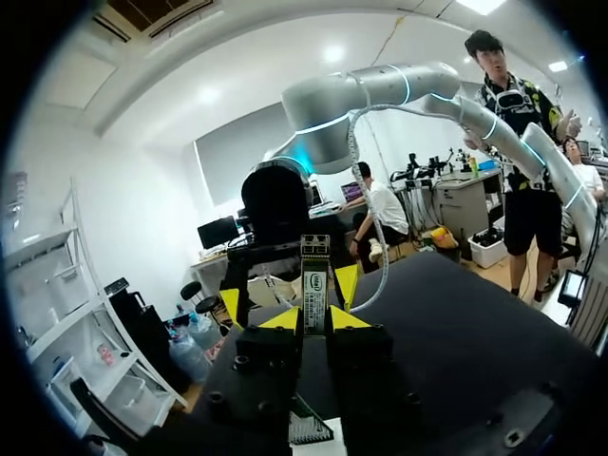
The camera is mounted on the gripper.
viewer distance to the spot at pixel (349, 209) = 2.32 meters.
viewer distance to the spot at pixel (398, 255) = 2.19 meters.
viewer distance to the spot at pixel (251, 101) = 2.26 meters.
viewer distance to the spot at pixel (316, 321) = 0.10 meters.
